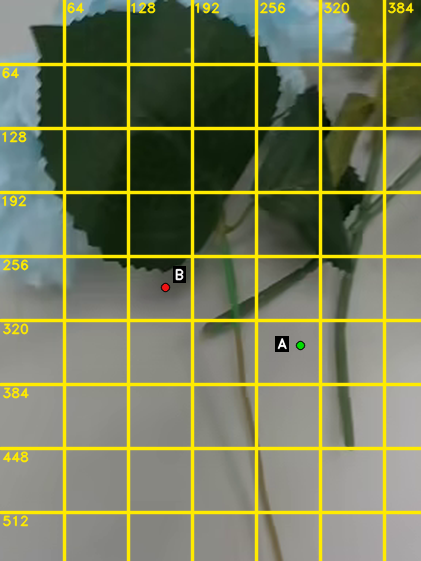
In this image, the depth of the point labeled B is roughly 27.5 centimetres.
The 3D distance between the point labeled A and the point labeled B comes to 8.2 centimetres.
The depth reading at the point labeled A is 30.7 centimetres.
